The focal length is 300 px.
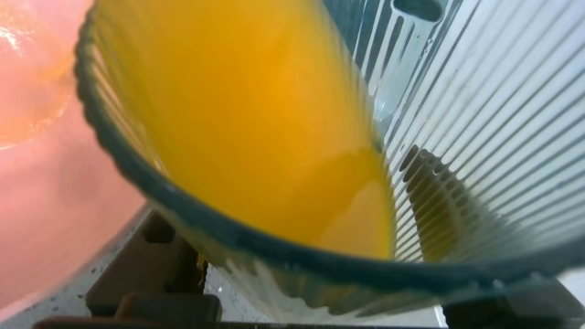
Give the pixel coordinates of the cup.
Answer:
(494, 119)

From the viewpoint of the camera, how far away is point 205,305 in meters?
0.063

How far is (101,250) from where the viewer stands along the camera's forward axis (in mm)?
86

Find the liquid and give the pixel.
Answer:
(247, 119)

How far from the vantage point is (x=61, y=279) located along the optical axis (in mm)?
78

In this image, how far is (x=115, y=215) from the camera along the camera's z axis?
0.097 m

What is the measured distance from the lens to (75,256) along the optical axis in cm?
8.5

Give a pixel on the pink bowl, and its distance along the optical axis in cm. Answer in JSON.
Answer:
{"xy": [46, 210], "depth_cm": 10.4}

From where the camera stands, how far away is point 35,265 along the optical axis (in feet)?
0.271

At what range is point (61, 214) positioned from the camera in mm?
103
